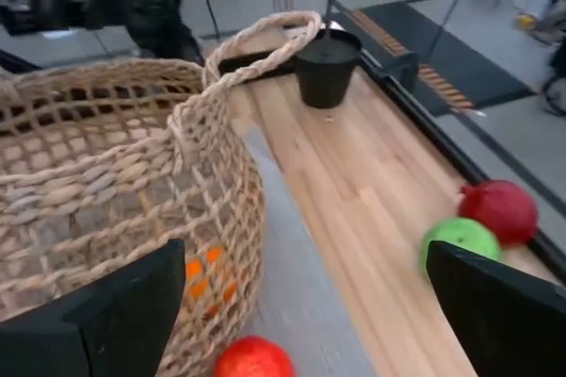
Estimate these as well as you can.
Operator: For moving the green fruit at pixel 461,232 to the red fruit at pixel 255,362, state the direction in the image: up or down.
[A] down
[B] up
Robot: A
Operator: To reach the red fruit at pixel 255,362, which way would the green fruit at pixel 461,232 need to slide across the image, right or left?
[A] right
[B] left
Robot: B
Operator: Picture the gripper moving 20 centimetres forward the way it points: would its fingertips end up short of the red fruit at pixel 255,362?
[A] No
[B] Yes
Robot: A
